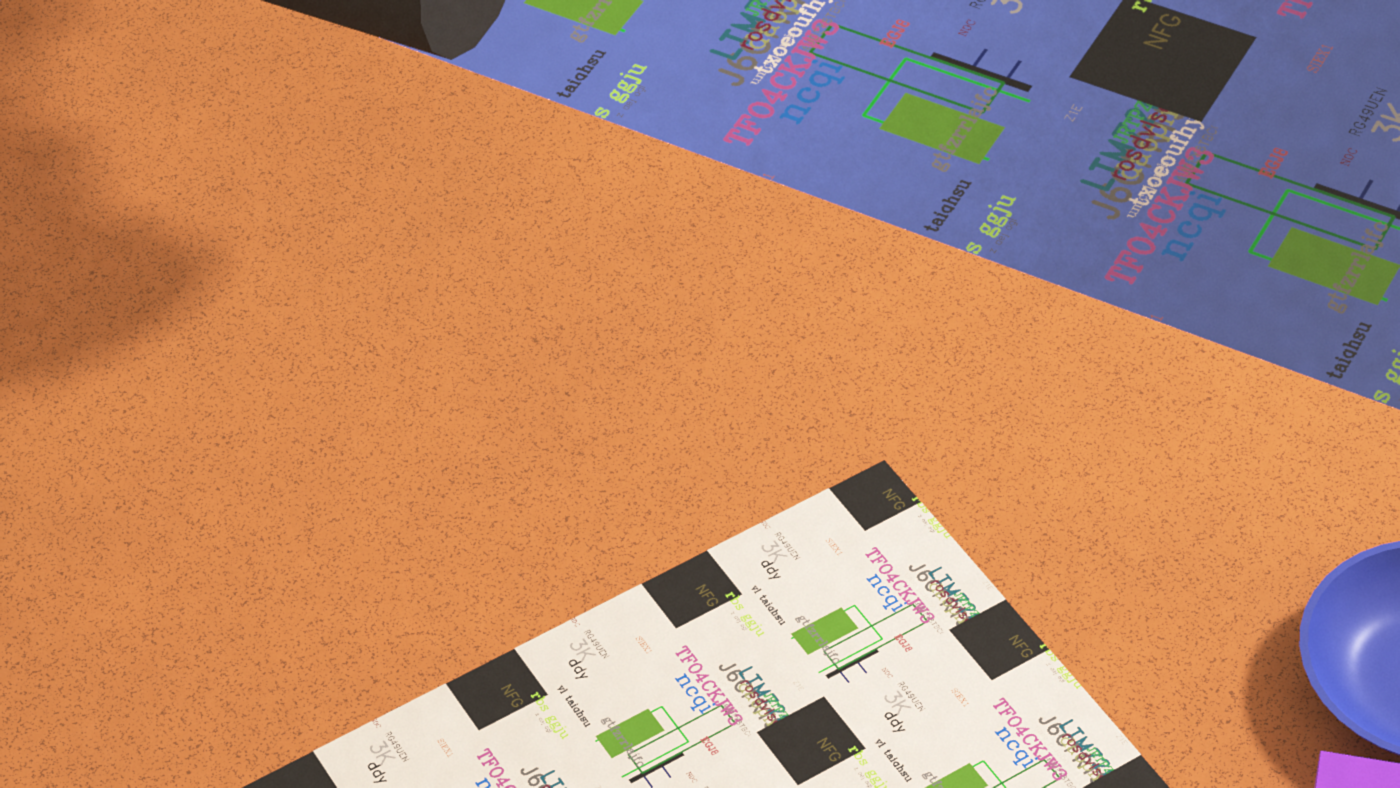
the surface at (1182, 375) range from camera (feet) ... 4
the surface at (880, 505) camera distance (feet) ... 4
the surface at (900, 715) ↔ the surface at (266, 389) distance (feet) ... 1
measured distance the surface at (101, 684) to the surface at (880, 505) (feet) ... 1
depth to the surface at (266, 389) (feet) ... 4
